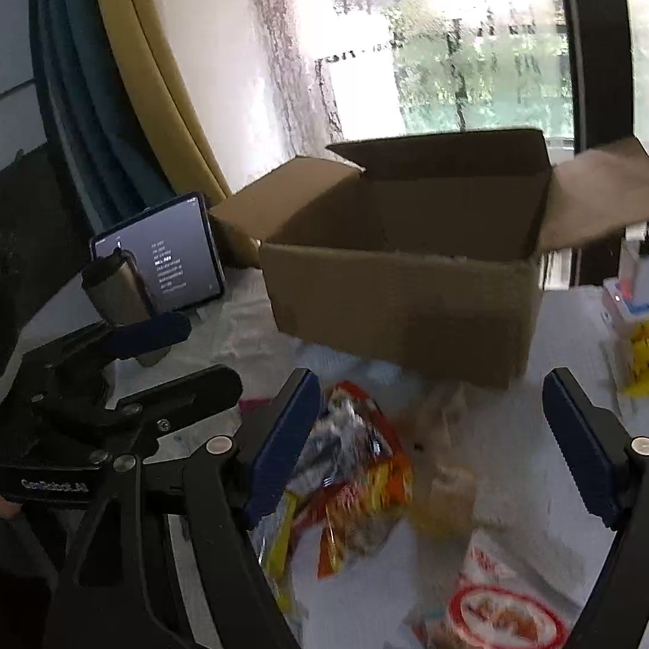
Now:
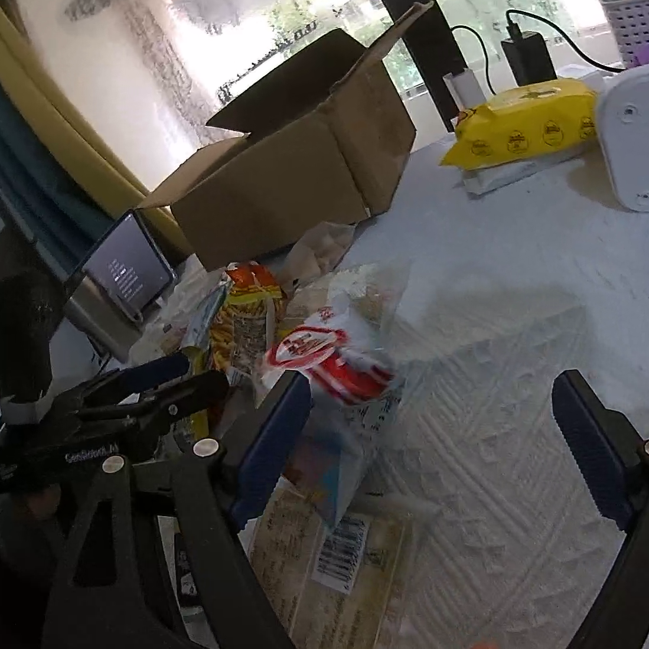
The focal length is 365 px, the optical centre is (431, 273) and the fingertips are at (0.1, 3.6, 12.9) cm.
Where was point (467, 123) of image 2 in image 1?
out of view
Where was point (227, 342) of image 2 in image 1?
[343, 520]
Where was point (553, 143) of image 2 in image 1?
out of view
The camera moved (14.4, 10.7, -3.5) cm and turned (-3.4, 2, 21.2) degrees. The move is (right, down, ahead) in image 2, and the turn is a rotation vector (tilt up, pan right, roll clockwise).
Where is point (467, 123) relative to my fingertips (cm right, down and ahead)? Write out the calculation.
Match in image 1: out of view, so can't triangulate
Depth ≈ 27.1 cm
Right of the camera ≈ 2.8 cm
Down from the camera ≈ -11.9 cm
Offset = (right, down, depth) − fingertips = (2.8, -11.9, 27.1) − (0.1, 3.6, 12.9) = (2.7, -15.5, 14.2) cm
Between the fingers? no
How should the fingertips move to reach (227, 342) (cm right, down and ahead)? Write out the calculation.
Match in image 1: (343, 520)
Lens distortion: too large to triangulate
Depth ≈ 22.2 cm
Right of the camera ≈ -14.3 cm
Down from the camera ≈ 4.8 cm
Offset = (right, down, depth) − fingertips = (-14.3, 4.8, 22.2) − (0.1, 3.6, 12.9) = (-14.4, 1.2, 9.3) cm
Between the fingers? no
